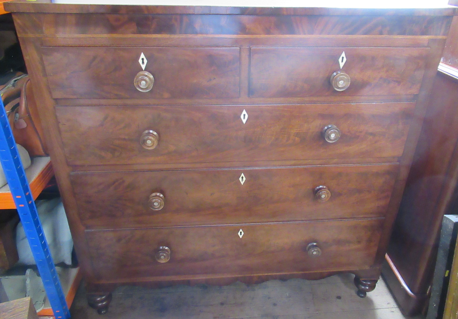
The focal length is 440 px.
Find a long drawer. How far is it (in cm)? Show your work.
Pixel: (231, 132)
Endpoints: (61, 135), (407, 129)
Size in the image = sqrt((407 - 61)**2 + (135 - 129)**2) = 346 px
True size ~ 102.0 cm
Depth = focal length * true size / size in the image = 440 * 102.0 / 346 = 129.7 cm
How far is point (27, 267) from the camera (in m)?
1.616
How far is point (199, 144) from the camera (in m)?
1.304
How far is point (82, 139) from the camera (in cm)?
126.6
